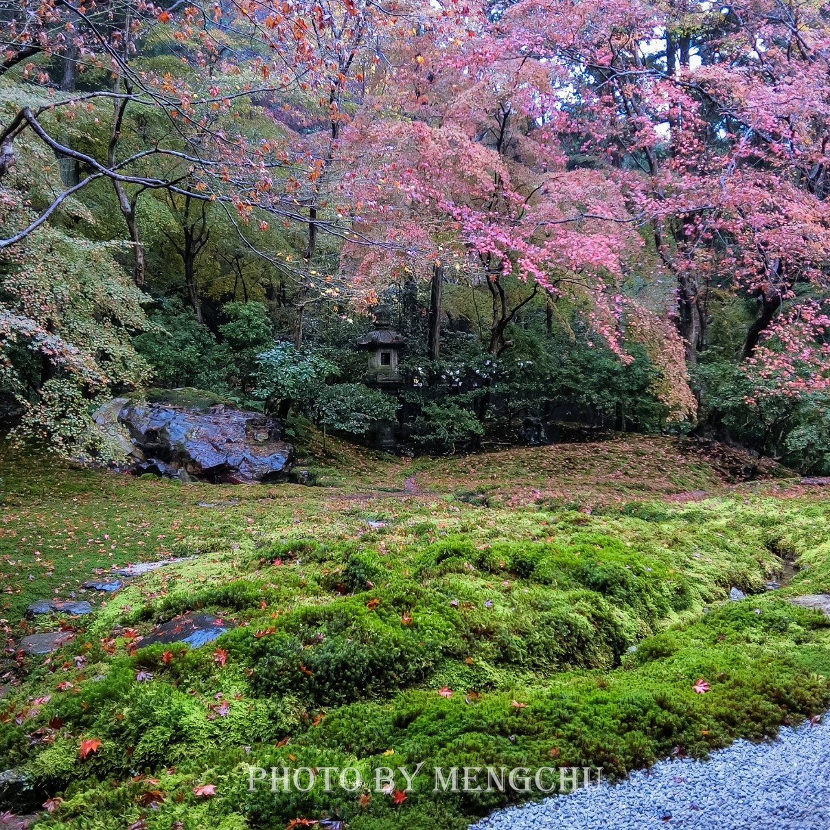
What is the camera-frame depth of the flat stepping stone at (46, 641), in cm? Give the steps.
Edge pixels: (18, 643), (74, 638)
Actual size parallel to the image plane: about 35.9 cm
Size in pixels = sqrt((74 - 18)^2 + (643 - 638)^2) = 56 px
Focal length: about 680 px
Distance from the camera = focal length * actual size / size in pixels = 680 * 35.9 / 56 = 435.9 cm
